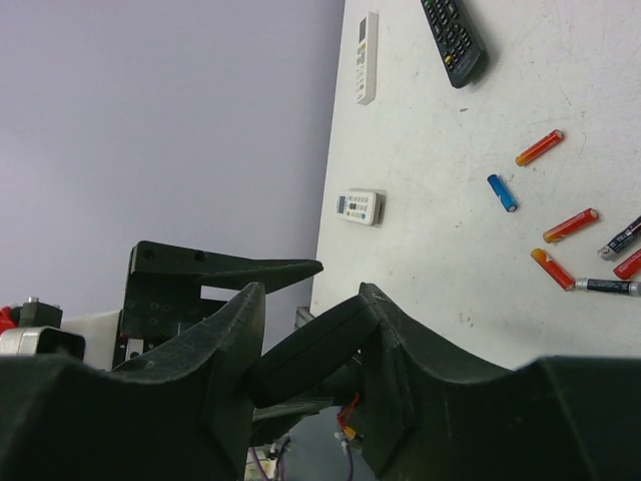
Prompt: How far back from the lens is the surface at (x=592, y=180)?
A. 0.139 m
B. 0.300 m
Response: B. 0.300 m

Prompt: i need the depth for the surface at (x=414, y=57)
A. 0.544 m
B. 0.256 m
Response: A. 0.544 m

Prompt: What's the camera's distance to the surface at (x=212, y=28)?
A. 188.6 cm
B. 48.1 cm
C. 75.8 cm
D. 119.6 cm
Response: C. 75.8 cm

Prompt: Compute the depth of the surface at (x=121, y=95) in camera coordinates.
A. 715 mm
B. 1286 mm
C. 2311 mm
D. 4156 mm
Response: A. 715 mm

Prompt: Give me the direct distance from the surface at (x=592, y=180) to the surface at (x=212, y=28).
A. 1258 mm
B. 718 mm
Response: B. 718 mm

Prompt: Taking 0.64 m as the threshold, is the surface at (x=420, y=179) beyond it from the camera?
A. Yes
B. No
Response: B. No

